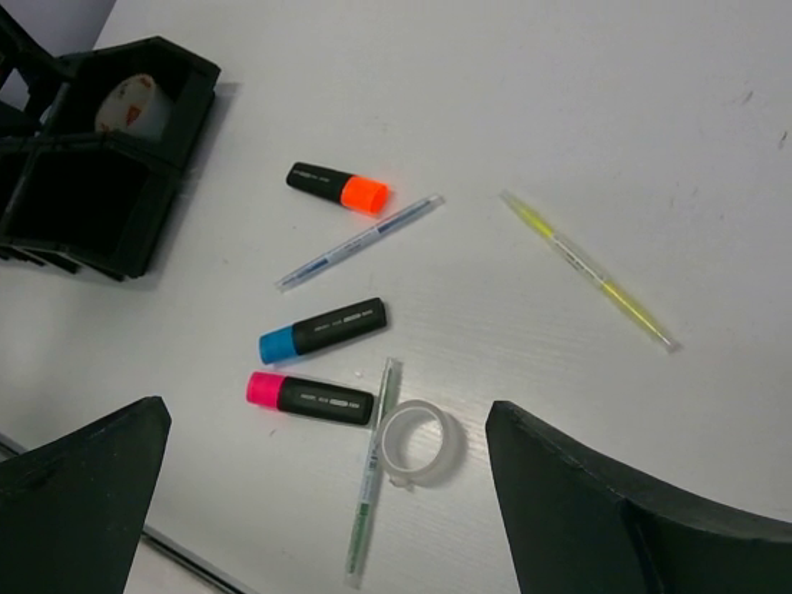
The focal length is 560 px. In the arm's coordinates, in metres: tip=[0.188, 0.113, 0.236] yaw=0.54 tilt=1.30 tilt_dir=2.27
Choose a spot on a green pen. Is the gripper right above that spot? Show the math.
Green pen: pixel (370, 488)
Spot straight below the gripper: (529, 496)
Offset right in the picture ≈ -0.102 m
Offset up in the picture ≈ 0.010 m
Picture right, in the arm's axes = (cos(yaw), sin(yaw)) = (cos(0.54), sin(0.54)) = (0.858, 0.514)
Picture up, in the arm's axes = (-sin(yaw), cos(yaw)) = (-0.514, 0.858)
Move = offset right · picture right + offset up · picture up = -0.102 · (0.858, 0.514) + 0.010 · (-0.514, 0.858) = (-0.093, -0.044) m
New position = tip + move = (0.188, 0.113) + (-0.093, -0.044) = (0.095, 0.069) m
Distance to move = √((-0.093)² + (-0.044)²) = 0.103 m
Lined up (within 0.02 m)? 0.103 ≥ 0.02, so no
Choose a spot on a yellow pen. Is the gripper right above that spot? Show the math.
Yellow pen: pixel (587, 272)
Spot straight below the gripper: (529, 496)
Offset right in the picture ≈ 0.052 m
Offset up in the picture ≈ 0.132 m
Picture right, in the arm's axes = (cos(yaw), sin(yaw)) = (cos(0.54), sin(0.54)) = (0.858, 0.514)
Picture up, in the arm's axes = (-sin(yaw), cos(yaw)) = (-0.514, 0.858)
Move = offset right · picture right + offset up · picture up = 0.052 · (0.858, 0.514) + 0.132 · (-0.514, 0.858) = (-0.023, 0.140) m
New position = tip + move = (0.188, 0.113) + (-0.023, 0.140) = (0.165, 0.253) m
Distance to move = √((-0.023)² + 0.140²) = 0.142 m
Lined up (within 0.02 m)? 0.142 ≥ 0.02, so no
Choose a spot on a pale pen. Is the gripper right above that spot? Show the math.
Pale pen: pixel (358, 242)
Spot straight below the gripper: (529, 496)
Offset right in the picture ≈ -0.108 m
Offset up in the picture ≈ 0.199 m
Picture right, in the arm's axes = (cos(yaw), sin(yaw)) = (cos(0.54), sin(0.54)) = (0.858, 0.514)
Picture up, in the arm's axes = (-sin(yaw), cos(yaw)) = (-0.514, 0.858)
Move = offset right · picture right + offset up · picture up = -0.108 · (0.858, 0.514) + 0.199 · (-0.514, 0.858) = (-0.195, 0.115) m
New position = tip + move = (0.188, 0.113) + (-0.195, 0.115) = (-0.007, 0.228) m
Distance to move = √((-0.195)² + 0.115²) = 0.226 m
Lined up (within 0.02 m)? 0.226 ≥ 0.02, so no
